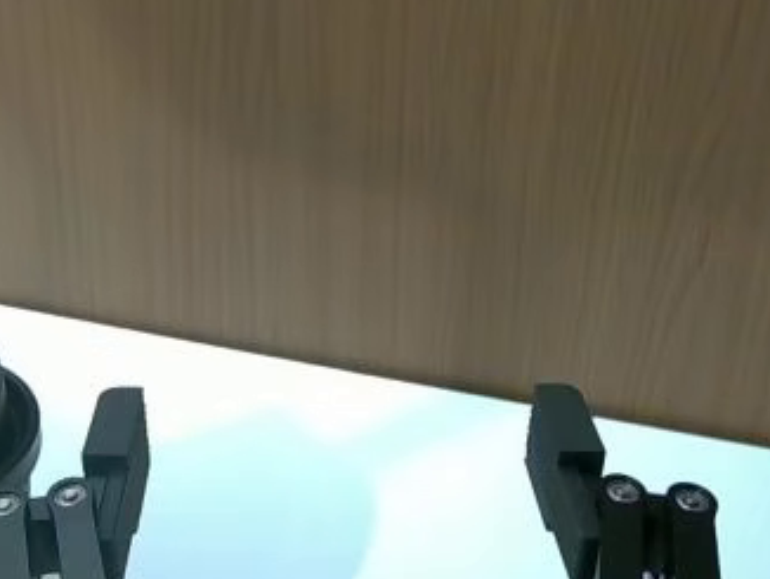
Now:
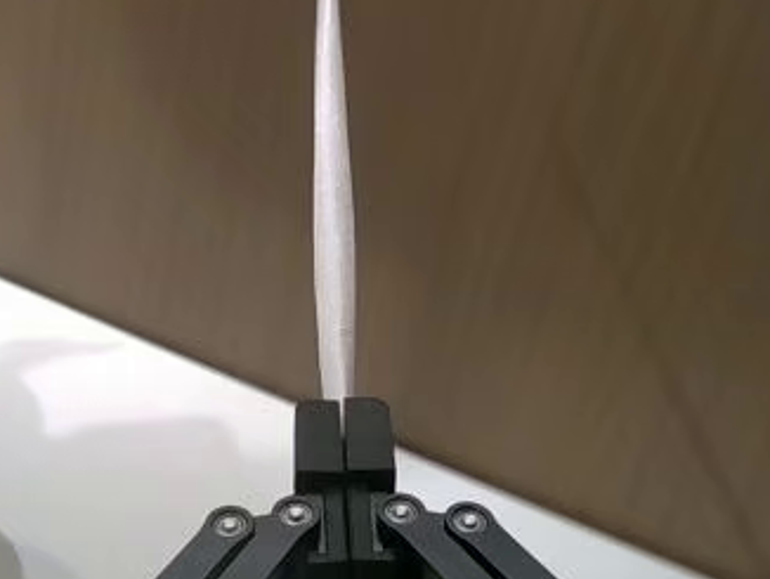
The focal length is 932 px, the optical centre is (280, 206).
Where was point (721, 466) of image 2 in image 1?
out of view
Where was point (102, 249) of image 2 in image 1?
[115, 255]
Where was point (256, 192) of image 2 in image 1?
[268, 162]
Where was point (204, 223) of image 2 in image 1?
[219, 206]
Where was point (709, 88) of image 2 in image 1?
out of view
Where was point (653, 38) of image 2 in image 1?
out of view
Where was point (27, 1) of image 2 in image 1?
out of view
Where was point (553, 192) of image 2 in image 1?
[586, 98]
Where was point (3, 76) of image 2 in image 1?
out of view
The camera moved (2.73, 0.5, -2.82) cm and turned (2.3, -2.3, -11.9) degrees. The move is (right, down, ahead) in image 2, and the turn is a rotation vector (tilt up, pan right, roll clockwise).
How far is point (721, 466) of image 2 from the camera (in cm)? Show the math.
Same point in image 1: out of view, so can't triangulate
Depth ≈ 41.3 cm
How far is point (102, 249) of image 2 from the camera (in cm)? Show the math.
Same point in image 1: (115, 255)
Lens distortion: small
Corrected for the turn = (115, 255) rotated by (-2.3, 2.3, 11.9) degrees = (142, 261)
Disparity in x = 142 - 102 = 40 px
Pixels from centre = 142 - 280 = -138 px
Depth = (focal length · move right - pixels from centre · move ahead) / disparity = (932 · 2.73 - (-138) · (-2.82)) / 40 = (2544.36 - 389.16) / 40 = 2155.2 / 40 = 53.9 cm
